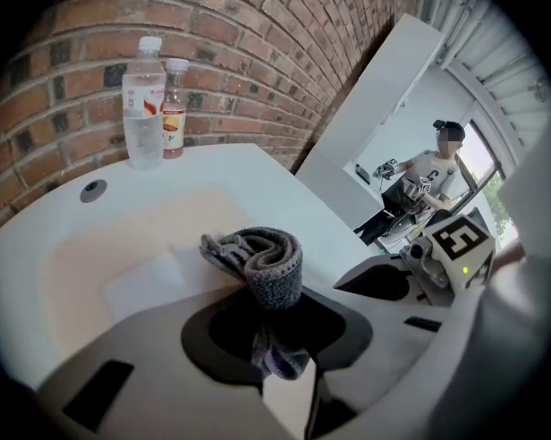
Question: Of the two, the spot at (280, 278) and the spot at (196, 131), which is closest to the camera?
Answer: spot at (280, 278)

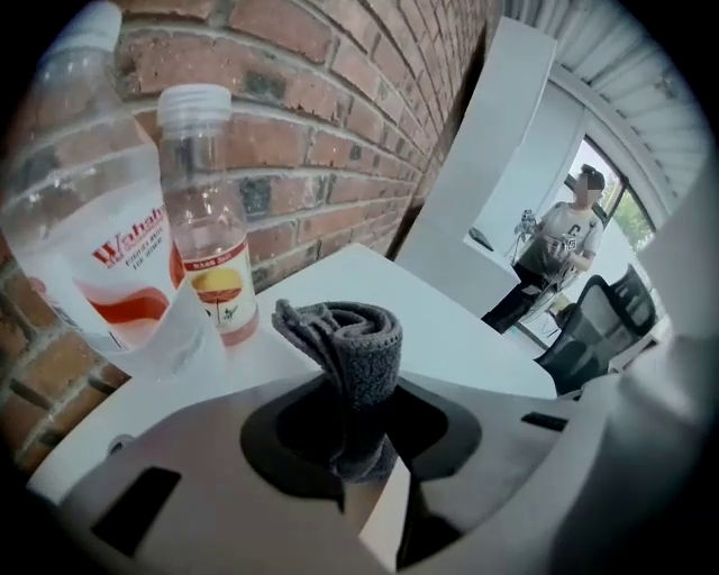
Question: Of the two, the rolled grey cloth @ (351, 353) and the spot at (403, 222), which is closest to the camera?
Answer: rolled grey cloth @ (351, 353)

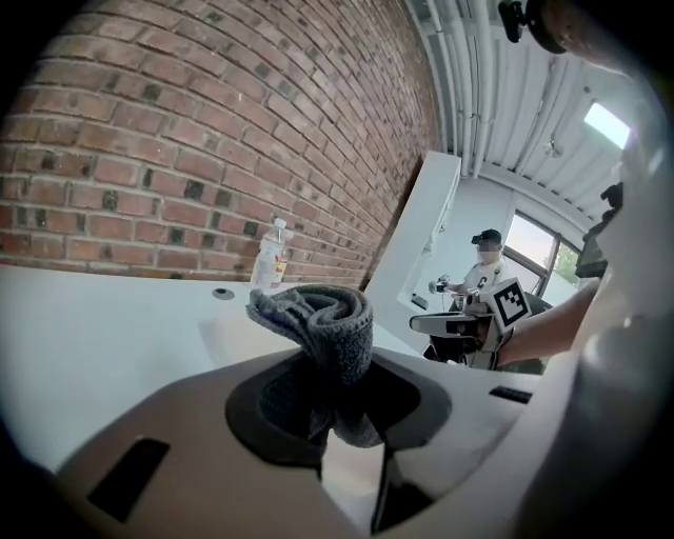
Question: Of the two, the spot at (381, 228) and the spot at (464, 228), which is closest to the camera?
Answer: spot at (381, 228)

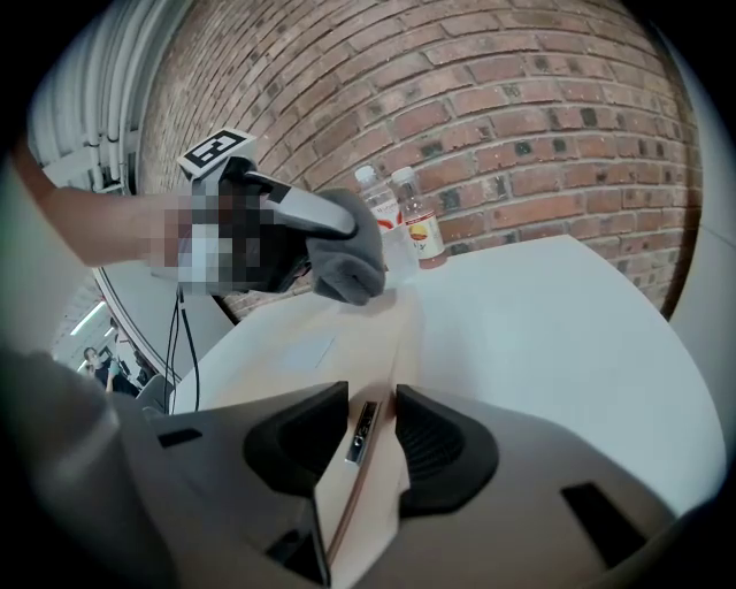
Question: Of the two, the small metal clasp @ (359, 429) and the spot at (523, 329), which is closest to the camera?
Answer: small metal clasp @ (359, 429)

